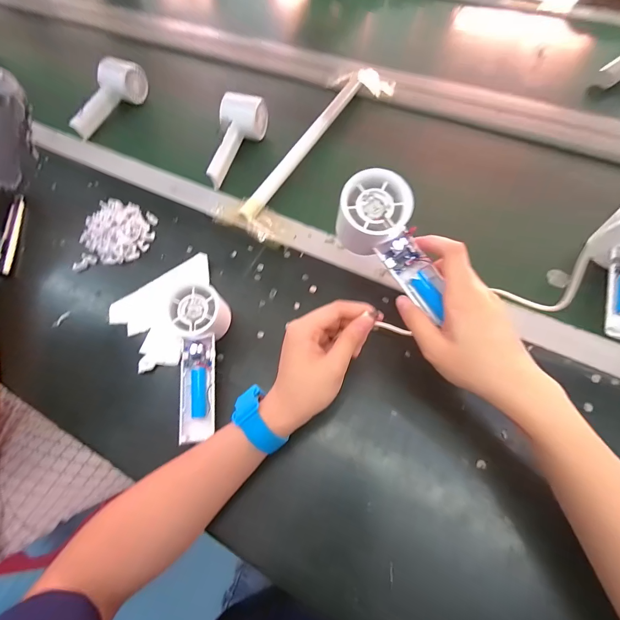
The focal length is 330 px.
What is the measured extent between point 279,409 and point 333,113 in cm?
46.8

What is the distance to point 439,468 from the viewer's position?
1.003ft

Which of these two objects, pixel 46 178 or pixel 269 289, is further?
pixel 46 178

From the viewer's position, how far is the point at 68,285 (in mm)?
420

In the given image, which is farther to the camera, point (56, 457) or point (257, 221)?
point (56, 457)

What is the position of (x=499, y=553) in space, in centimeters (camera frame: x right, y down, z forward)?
(15.7, 20.1, 27.2)

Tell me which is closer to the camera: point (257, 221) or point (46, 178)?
point (257, 221)

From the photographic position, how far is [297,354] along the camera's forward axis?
0.27 m

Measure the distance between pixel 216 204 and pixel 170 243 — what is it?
8.5 cm

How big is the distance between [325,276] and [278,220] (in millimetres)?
106

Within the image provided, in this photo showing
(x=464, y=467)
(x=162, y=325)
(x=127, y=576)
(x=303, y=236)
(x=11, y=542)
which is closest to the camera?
(x=127, y=576)

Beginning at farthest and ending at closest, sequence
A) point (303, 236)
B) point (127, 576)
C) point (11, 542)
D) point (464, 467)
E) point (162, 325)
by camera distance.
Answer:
1. point (11, 542)
2. point (303, 236)
3. point (162, 325)
4. point (464, 467)
5. point (127, 576)

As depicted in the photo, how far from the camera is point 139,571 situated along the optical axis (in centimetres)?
26.3

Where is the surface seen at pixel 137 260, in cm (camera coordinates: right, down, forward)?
(-22.5, -6.5, 43.1)

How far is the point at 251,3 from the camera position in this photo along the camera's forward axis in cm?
118.2

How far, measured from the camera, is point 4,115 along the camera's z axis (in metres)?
0.37

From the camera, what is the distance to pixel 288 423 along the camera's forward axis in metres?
0.27

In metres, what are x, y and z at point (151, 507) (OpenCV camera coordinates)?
(-0.130, 0.162, 0.270)

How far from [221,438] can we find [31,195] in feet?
1.62

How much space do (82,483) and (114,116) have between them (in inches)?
24.85

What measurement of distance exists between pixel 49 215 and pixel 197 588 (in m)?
0.68

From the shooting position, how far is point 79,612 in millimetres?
235

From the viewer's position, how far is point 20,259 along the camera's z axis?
451 mm
